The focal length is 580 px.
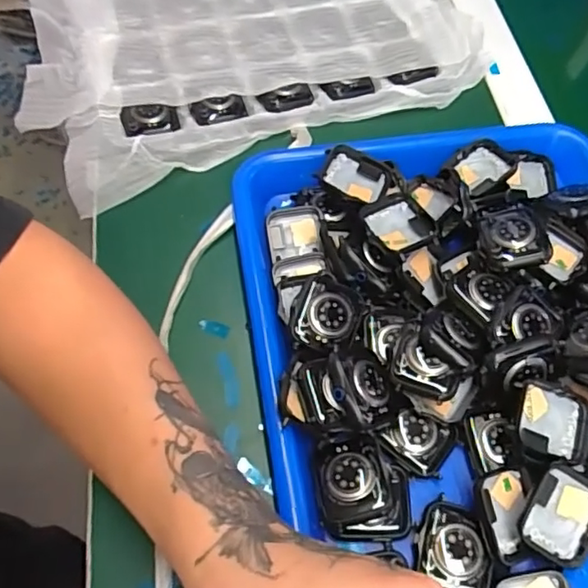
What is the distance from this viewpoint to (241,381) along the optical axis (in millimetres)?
333

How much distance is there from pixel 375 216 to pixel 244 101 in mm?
147

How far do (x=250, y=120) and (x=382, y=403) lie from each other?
22.8cm

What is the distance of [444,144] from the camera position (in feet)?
1.26

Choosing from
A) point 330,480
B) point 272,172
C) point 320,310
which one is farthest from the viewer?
point 272,172

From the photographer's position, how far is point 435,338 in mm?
296

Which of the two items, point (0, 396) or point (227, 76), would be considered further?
point (0, 396)

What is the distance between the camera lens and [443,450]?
303mm

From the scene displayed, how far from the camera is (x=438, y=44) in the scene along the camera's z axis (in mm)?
440

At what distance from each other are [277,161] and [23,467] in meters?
0.89

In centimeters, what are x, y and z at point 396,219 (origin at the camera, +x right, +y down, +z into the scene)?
(6.4, -4.6, 35.4)

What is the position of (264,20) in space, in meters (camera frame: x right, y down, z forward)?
(-0.023, -0.218, 0.465)

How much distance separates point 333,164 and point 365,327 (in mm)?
115

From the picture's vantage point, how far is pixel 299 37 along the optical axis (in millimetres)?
453

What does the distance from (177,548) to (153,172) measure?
256mm

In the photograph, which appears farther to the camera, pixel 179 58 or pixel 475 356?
pixel 179 58

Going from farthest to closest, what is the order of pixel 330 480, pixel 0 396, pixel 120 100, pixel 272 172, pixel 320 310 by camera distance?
pixel 0 396 > pixel 120 100 > pixel 272 172 > pixel 320 310 > pixel 330 480

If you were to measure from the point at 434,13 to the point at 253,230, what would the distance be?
245 millimetres

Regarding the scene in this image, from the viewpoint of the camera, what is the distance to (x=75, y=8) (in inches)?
18.25

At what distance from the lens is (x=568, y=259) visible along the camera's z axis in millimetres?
338

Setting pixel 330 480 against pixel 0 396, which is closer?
pixel 330 480

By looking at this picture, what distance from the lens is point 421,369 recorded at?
29.8cm

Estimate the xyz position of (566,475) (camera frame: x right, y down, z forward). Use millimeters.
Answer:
(136, 91, 279)
